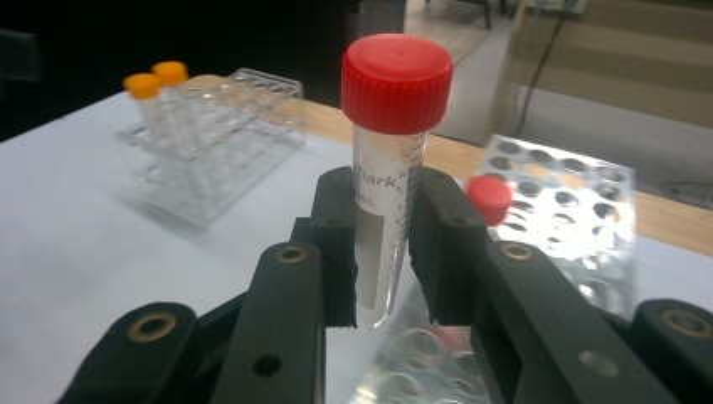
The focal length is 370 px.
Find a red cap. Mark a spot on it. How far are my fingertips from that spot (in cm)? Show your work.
Where the fingertips would meet: pixel (385, 223), depth: about 11.2 cm
Red cap: pixel (397, 66), depth: about 5.7 cm
Forward = object depth - fingertip depth = 5.7 - 11.2 = -5.5 cm
Right of the fingertips: about -0.2 cm
Down from the fingertips: about -2.8 cm
Total distance = sqrt(forward^2 + right^2 + down^2) = sqrt((-5.5)^2 + (-0.2)^2 + (-2.8)^2) = 6.2 cm
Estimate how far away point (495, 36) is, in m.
2.857
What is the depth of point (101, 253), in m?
0.294
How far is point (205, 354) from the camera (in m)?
0.062
